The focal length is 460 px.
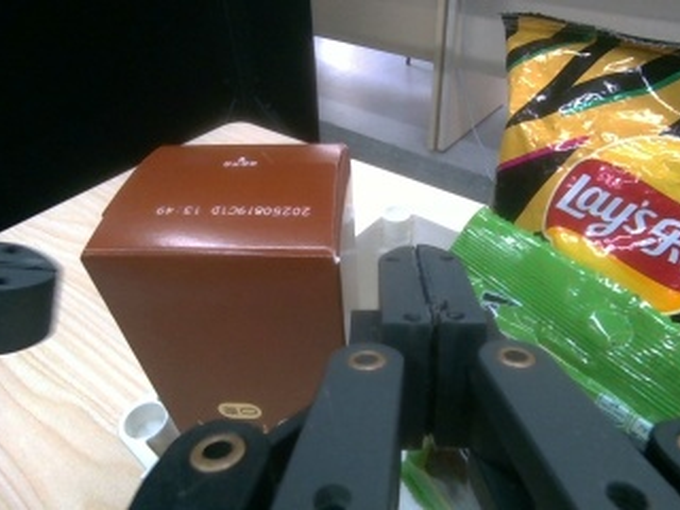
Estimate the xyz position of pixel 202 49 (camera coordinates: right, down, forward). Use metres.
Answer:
(-0.377, -0.569, 1.307)

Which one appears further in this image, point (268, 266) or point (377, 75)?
point (377, 75)

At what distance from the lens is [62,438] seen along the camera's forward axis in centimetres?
27.4

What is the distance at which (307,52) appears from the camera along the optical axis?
1334 mm

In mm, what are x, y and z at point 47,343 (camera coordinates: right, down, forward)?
(-200, 61, 331)

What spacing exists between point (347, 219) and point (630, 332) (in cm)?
8.4

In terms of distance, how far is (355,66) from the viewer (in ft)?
8.371

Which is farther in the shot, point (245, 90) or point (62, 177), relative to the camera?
point (245, 90)

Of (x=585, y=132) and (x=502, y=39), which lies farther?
(x=502, y=39)

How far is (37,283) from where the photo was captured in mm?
115

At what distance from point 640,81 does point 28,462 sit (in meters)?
0.340

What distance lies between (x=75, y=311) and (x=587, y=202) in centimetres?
34.9

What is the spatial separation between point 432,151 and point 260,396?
1.780m

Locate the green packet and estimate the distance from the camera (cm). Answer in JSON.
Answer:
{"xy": [604, 330], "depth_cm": 12.5}

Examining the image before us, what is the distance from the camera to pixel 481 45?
1.477 metres

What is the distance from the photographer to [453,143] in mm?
1816

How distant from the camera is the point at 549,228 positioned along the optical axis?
0.512 ft

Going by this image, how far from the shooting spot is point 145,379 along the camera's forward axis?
0.989 feet
